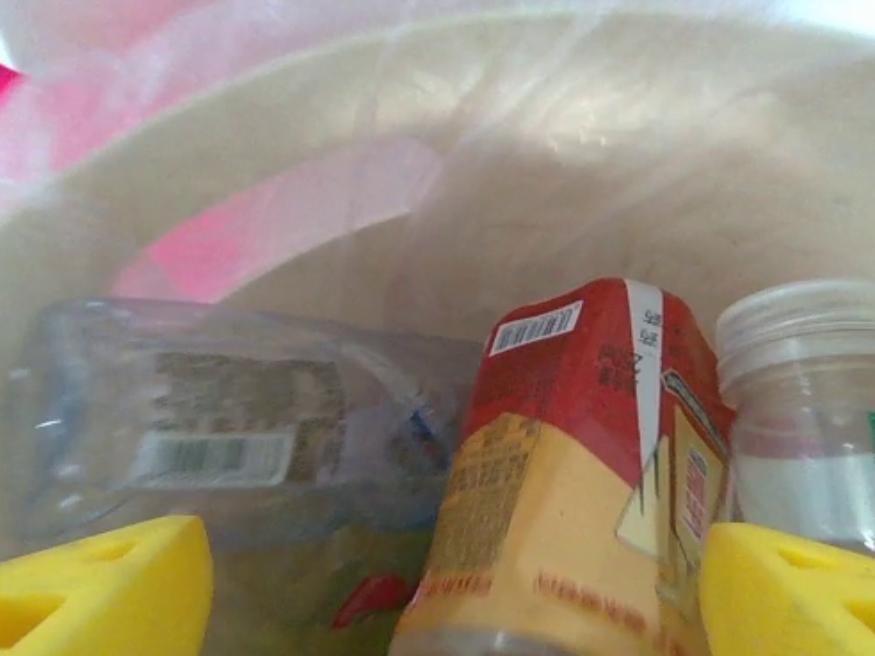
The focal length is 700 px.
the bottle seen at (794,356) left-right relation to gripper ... right
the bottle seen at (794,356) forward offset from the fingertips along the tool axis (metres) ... 0.052
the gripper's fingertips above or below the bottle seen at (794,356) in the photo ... below
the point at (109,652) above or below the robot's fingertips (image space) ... below
